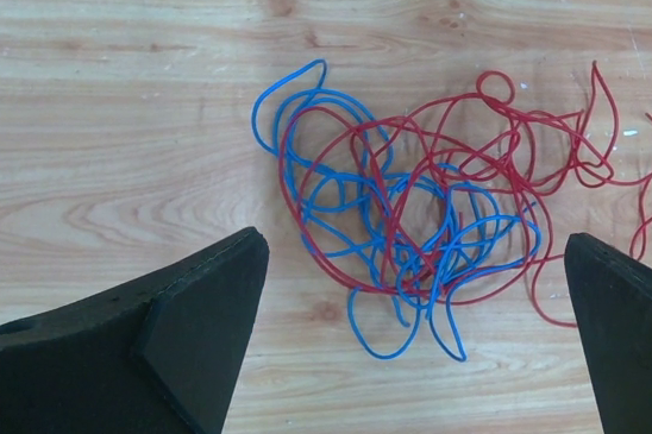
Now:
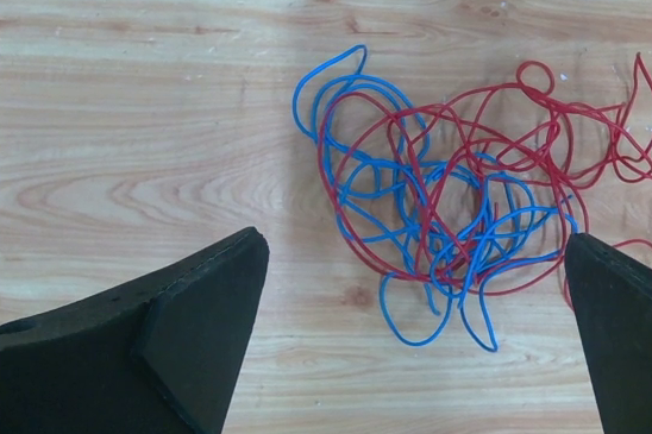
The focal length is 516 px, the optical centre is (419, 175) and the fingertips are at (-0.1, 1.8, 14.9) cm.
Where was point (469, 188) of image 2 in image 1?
[434, 198]
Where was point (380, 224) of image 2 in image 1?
[345, 238]
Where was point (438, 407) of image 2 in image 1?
[411, 419]
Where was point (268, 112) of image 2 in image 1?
[228, 129]
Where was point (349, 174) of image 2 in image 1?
[312, 188]
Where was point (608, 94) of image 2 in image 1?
[568, 101]
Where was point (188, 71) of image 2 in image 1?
[144, 90]
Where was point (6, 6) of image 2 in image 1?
out of view
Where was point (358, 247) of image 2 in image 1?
[324, 262]
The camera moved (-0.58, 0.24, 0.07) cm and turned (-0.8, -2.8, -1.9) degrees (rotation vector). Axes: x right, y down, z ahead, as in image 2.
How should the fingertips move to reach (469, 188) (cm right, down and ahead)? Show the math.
In image 1: (434, 198)
Lens distortion: small, but the parallax is too slight for a reliable depth
Estimated depth ≈ 27.6 cm
Right of the camera = (x − centre x) × depth ÷ focal length = (469 − 419) × 27.6 ÷ 516 = 2.7 cm
Down from the camera = (y − centre y) × depth ÷ focal length = (188 − 175) × 27.6 ÷ 516 = 0.7 cm
Offset = (right, down, depth) − fingertips = (2.7, 0.7, 27.6) − (-0.1, 1.8, 14.9) = (2.8, -1.1, 12.7) cm
If I closed now, would that point be between the fingertips? no
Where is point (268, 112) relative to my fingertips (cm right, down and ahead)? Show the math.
In image 1: (228, 129)
Lens distortion: small, but the parallax is too slight for a reliable depth
Estimated depth ≈ 26.1 cm
Right of the camera = (x − centre x) × depth ÷ focal length = (268 − 419) × 26.1 ÷ 516 = -7.6 cm
Down from the camera = (y − centre y) × depth ÷ focal length = (112 − 175) × 26.1 ÷ 516 = -3.2 cm
Offset = (right, down, depth) − fingertips = (-7.6, -3.2, 26.1) − (-0.1, 1.8, 14.9) = (-7.5, -5.0, 11.2) cm
If I closed now, would that point be between the fingertips? no
